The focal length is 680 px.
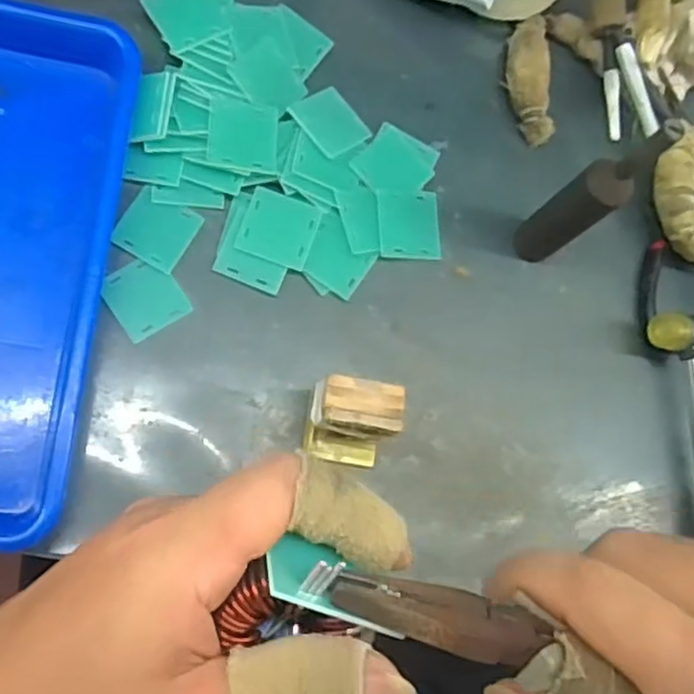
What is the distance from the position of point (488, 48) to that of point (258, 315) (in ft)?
0.89

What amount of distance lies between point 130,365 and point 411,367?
0.609 feet

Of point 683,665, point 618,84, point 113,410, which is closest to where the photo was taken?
point 683,665

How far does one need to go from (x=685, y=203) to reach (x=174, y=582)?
1.493 feet

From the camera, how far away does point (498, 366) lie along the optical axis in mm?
481

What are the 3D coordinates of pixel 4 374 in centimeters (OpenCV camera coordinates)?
(-20.9, 1.6, 39.4)

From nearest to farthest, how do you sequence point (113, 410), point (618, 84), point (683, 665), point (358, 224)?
1. point (683, 665)
2. point (113, 410)
3. point (358, 224)
4. point (618, 84)

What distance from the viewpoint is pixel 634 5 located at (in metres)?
0.55

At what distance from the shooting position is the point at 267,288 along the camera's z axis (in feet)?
1.47

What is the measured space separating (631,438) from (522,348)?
0.332 feet

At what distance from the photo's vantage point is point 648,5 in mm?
538

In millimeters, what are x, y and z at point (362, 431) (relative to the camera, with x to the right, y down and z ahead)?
(8, 50, 394)

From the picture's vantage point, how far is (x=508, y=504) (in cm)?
45.9

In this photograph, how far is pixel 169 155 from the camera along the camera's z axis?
1.463 feet

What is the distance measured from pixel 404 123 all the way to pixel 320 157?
7.5 centimetres

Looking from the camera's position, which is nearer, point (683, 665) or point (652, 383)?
point (683, 665)

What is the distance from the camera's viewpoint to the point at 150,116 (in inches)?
17.38

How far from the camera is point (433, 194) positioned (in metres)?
0.50

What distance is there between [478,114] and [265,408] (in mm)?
266

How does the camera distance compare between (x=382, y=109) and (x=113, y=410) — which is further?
(x=382, y=109)

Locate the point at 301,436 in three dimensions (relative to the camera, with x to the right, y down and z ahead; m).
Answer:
(-0.030, 0.059, 0.434)

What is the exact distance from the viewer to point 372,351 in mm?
461

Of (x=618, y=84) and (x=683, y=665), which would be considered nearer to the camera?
(x=683, y=665)
